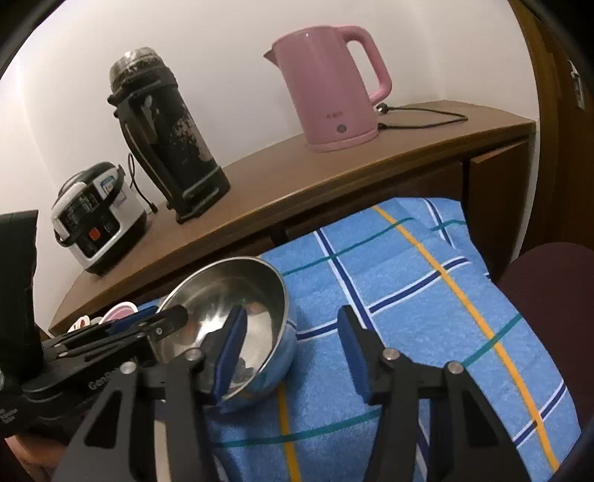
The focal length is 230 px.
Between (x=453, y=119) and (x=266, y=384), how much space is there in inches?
21.29

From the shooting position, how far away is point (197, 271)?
191 millimetres

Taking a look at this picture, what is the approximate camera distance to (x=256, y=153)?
1.931 ft

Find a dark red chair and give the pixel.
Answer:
(550,282)

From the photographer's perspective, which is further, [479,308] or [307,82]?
[307,82]

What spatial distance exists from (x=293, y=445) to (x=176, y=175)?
1.212 feet

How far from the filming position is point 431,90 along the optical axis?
523 millimetres

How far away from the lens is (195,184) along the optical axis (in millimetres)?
336

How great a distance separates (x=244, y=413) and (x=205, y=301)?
0.336 ft

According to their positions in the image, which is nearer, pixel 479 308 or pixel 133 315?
pixel 479 308

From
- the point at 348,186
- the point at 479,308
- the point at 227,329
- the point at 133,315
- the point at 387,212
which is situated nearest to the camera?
the point at 227,329

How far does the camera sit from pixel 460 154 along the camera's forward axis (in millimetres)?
274

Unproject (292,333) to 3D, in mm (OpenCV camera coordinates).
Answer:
(2, 49, 133)

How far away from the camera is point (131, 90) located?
21.0 cm

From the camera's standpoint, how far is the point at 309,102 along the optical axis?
32.4 cm

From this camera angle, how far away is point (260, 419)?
0.133 m

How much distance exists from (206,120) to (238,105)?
100 mm

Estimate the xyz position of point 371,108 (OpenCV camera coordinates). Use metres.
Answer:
(0.145, -0.260, 0.329)
